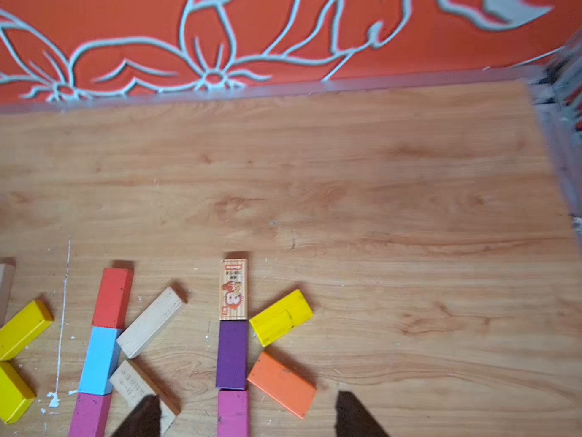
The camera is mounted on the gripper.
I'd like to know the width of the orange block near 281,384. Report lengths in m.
~0.031 metres
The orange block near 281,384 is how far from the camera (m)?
~0.273 metres
